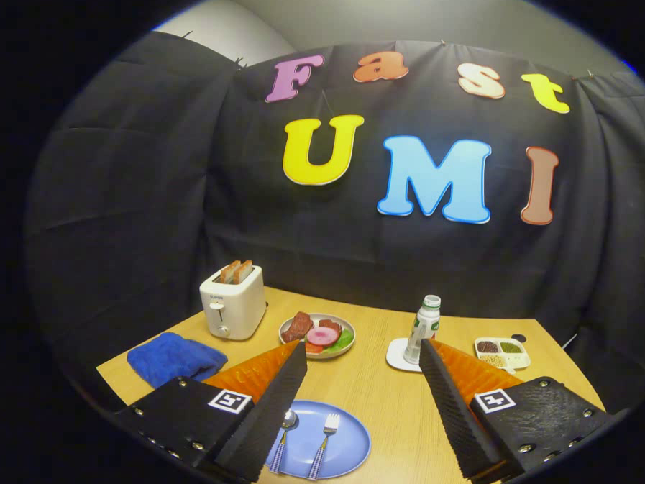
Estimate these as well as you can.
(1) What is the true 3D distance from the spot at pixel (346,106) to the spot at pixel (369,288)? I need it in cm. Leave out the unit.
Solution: 75.0
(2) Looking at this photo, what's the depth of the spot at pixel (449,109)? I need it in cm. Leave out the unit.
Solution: 56.9
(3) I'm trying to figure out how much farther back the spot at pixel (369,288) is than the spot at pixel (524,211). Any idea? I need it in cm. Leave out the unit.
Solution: 26.6
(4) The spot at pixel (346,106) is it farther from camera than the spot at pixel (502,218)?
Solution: Yes.
